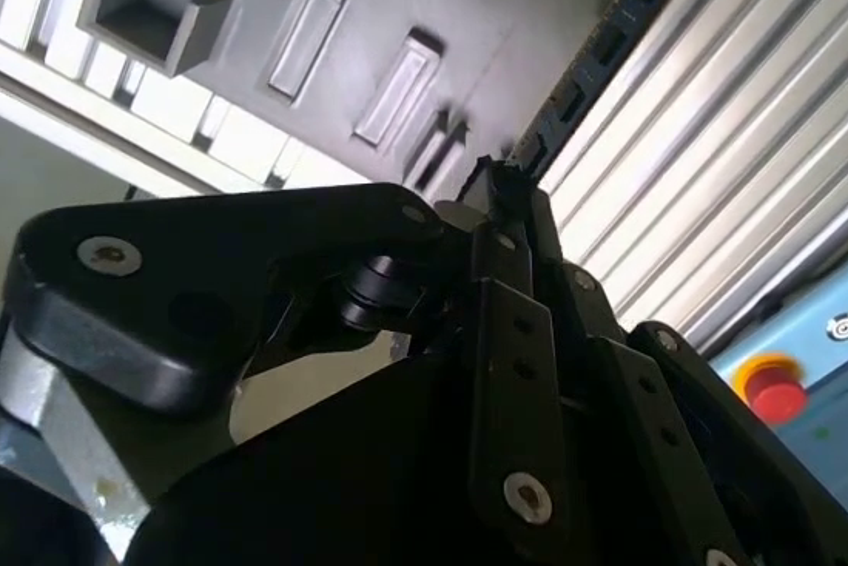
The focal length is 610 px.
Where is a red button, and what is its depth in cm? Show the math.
Location: (774, 394)
Endpoints: (759, 372), (792, 418)
Size in pixels = sqrt((792 - 759)^2 + (418 - 372)^2) = 57 px
True size: about 3.0 cm
Depth = focal length * true size / size in pixels = 610 * 3.0 / 57 = 32.1 cm
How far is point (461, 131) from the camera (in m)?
0.28
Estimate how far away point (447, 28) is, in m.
0.27
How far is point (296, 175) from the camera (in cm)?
30.9
